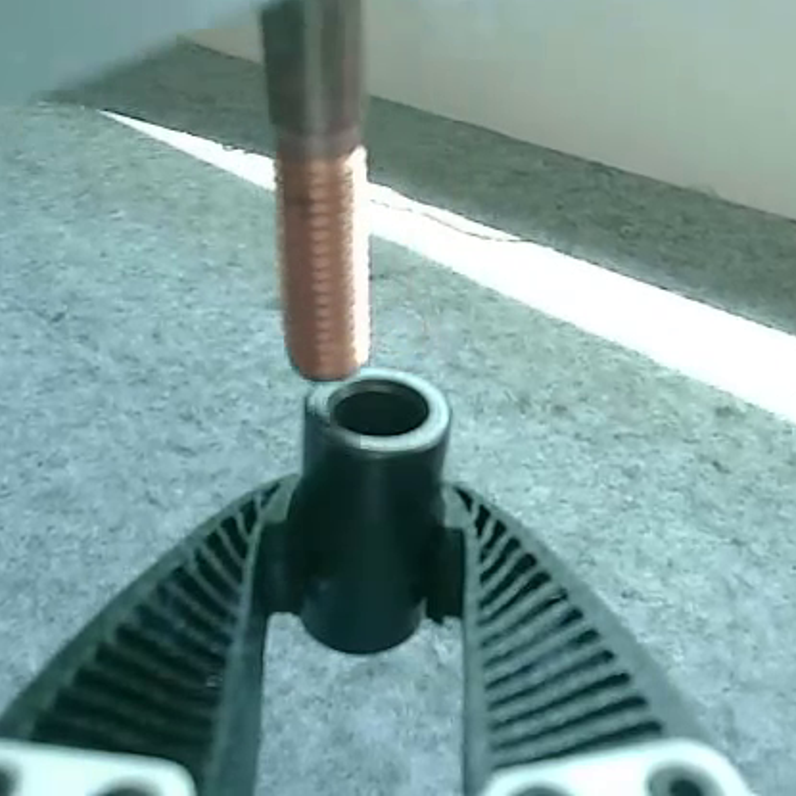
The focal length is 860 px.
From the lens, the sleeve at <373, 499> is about 10.8 centimetres away.
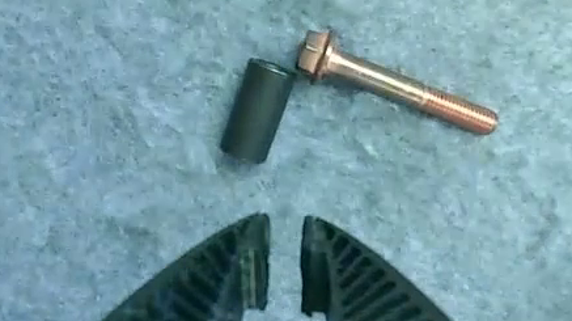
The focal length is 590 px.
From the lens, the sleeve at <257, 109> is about 20.6 centimetres away.
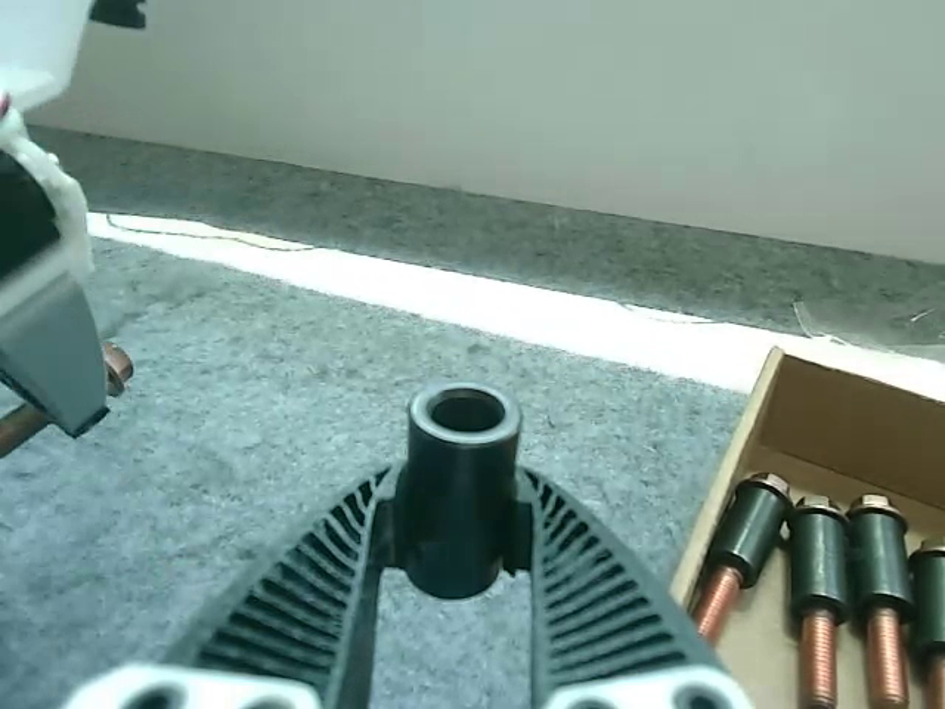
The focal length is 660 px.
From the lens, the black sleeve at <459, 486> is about 11.0 centimetres away.
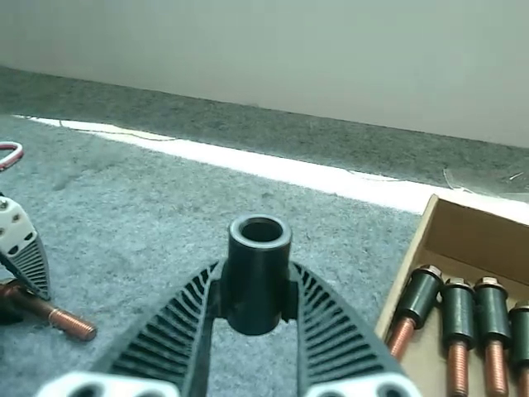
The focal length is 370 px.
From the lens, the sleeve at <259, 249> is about 10.8 centimetres away.
